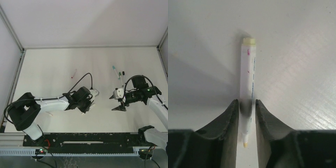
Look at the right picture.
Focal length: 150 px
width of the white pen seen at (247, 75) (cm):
1.4
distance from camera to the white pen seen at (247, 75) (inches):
5.5
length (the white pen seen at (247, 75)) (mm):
113
